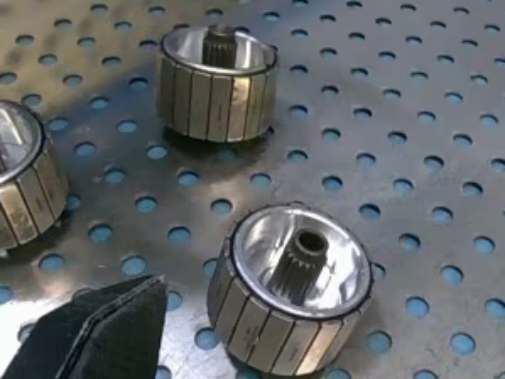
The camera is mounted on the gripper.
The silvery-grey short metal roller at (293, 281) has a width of 3.3 centimeters.
